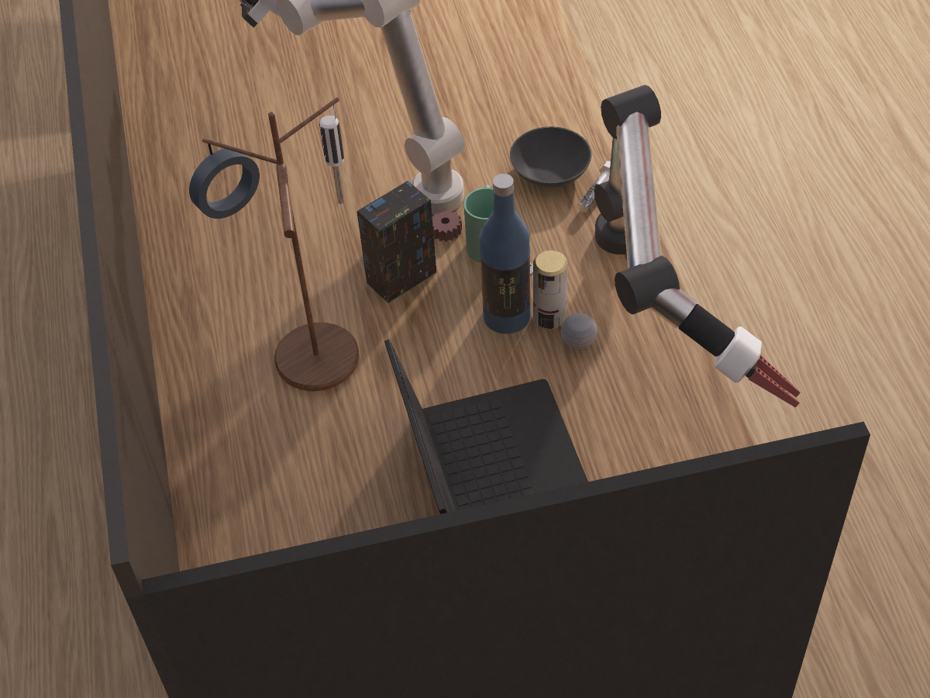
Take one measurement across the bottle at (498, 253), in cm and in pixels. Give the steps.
Actual size ≈ 7.4 cm
Edges: (480, 253), (529, 253)
Size in pixels = 529 - 480 = 49 px
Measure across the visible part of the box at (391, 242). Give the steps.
Actual size ≈ 11.7 cm
Edges: (362, 246), (433, 237)
Size in pixels = √((433 - 362)² + (246 - 237)²) = 72 px
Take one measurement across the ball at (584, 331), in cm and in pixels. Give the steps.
Actual size ≈ 5.5 cm
Edges: (561, 331), (597, 331)
Size in pixels = 597 - 561 = 36 px
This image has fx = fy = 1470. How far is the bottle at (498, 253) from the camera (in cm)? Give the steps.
Depth = focal length × actual size / size in pixels = 1470 × 7.4 / 49 = 222.0 cm
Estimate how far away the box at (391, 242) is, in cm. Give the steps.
Depth = focal length × actual size / size in pixels = 1470 × 11.7 / 72 = 238.9 cm
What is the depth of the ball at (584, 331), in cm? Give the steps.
Depth = focal length × actual size / size in pixels = 1470 × 5.5 / 36 = 224.6 cm
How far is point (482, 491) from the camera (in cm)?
213.4
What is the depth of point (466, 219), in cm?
237.9
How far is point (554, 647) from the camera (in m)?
1.980
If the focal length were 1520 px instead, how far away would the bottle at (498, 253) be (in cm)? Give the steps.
Depth = focal length × actual size / size in pixels = 1520 × 7.4 / 49 = 229.6 cm
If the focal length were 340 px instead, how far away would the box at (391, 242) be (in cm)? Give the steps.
Depth = focal length × actual size / size in pixels = 340 × 11.7 / 72 = 55.2 cm
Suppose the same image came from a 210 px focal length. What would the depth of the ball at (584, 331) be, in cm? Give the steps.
Depth = focal length × actual size / size in pixels = 210 × 5.5 / 36 = 32.1 cm
